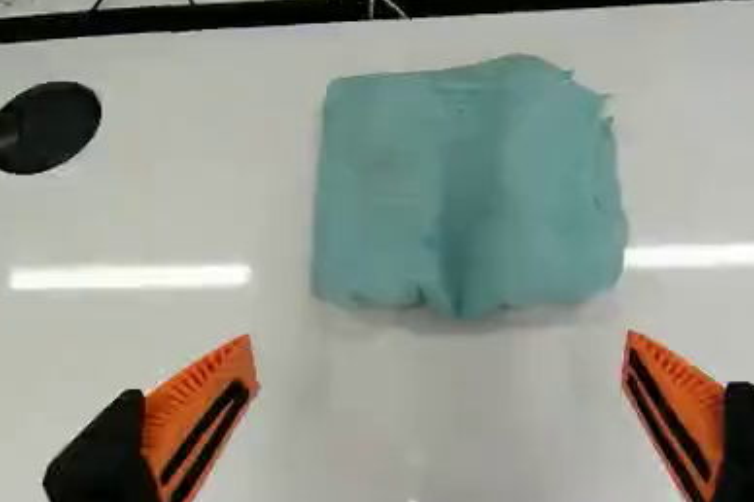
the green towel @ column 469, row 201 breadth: 21.0 cm
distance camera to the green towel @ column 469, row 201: 30.8 cm
